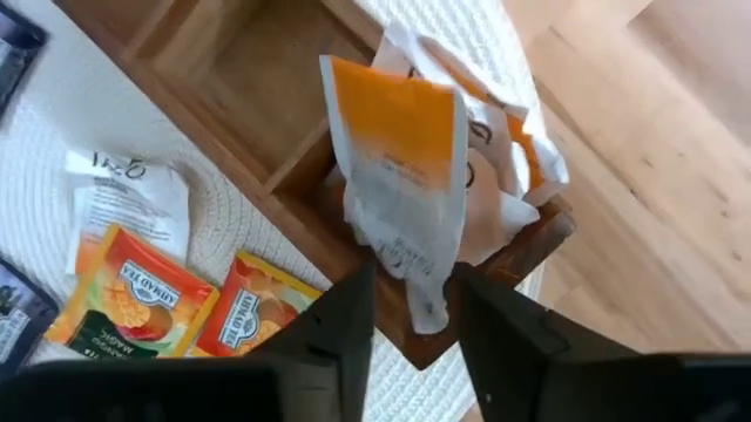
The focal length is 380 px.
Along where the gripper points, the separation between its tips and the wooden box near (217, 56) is 0.098 m.
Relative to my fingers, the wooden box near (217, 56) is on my left.
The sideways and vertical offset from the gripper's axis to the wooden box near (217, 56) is 0.089 m to the left and 0.061 m up.
